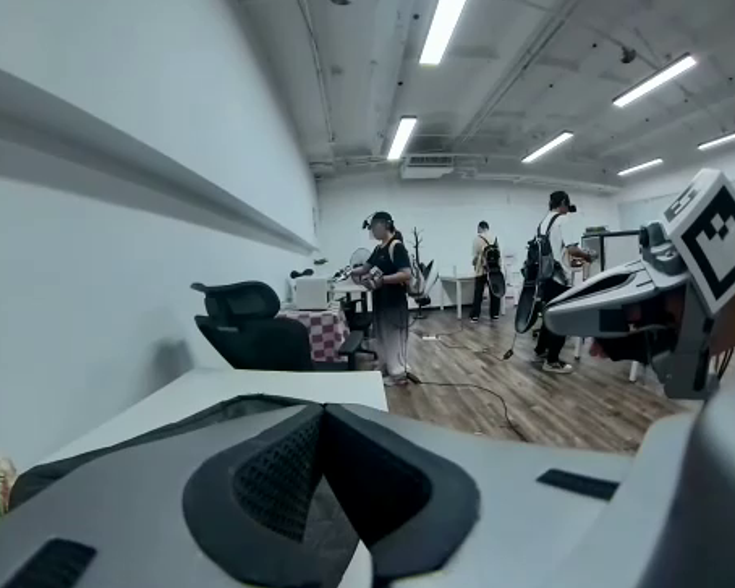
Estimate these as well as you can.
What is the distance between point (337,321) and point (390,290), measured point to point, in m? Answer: 0.513m
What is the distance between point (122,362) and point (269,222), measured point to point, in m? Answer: 1.571m
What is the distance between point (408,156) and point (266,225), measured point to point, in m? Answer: 3.342m
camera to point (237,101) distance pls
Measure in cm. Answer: 108.5cm
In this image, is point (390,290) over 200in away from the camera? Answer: no
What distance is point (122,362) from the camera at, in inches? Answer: 20.0in
